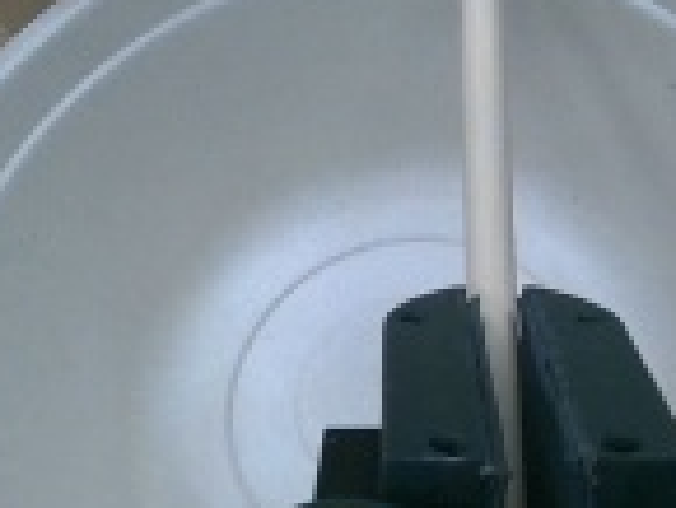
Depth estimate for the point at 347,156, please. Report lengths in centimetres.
17.6 cm
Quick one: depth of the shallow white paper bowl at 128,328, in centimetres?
16.7 cm
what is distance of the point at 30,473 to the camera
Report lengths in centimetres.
14.8 cm
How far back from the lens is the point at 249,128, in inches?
6.8 in
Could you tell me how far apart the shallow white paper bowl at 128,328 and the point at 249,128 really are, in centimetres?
3.9 cm
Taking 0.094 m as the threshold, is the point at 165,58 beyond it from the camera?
Yes
